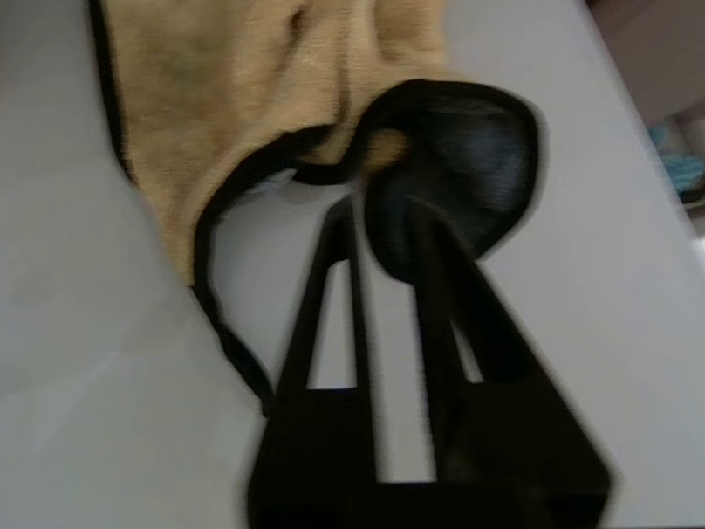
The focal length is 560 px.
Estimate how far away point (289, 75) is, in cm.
18.0
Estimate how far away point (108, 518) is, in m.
0.183
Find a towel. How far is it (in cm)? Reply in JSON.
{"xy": [275, 72], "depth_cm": 19.0}
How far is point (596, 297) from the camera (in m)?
0.247
